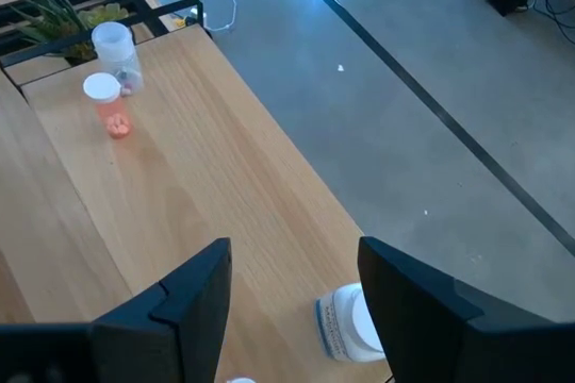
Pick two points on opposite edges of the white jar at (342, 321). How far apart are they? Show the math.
Physical size ≈ 4.7 cm
Edges: (332, 290), (356, 361)
Apparent size = √((356 - 332)² + (361 - 290)²) = 75 px
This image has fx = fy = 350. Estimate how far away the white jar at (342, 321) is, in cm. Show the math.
Distance = focal length · physical size / apparent size = 350 · 4.7 / 75 = 21.9 cm
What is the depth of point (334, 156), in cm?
155.2
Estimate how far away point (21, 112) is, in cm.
47.9
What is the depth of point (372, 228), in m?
1.44
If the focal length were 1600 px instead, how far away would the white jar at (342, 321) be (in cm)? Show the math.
Distance = focal length · physical size / apparent size = 1600 · 4.7 / 75 = 100.3 cm
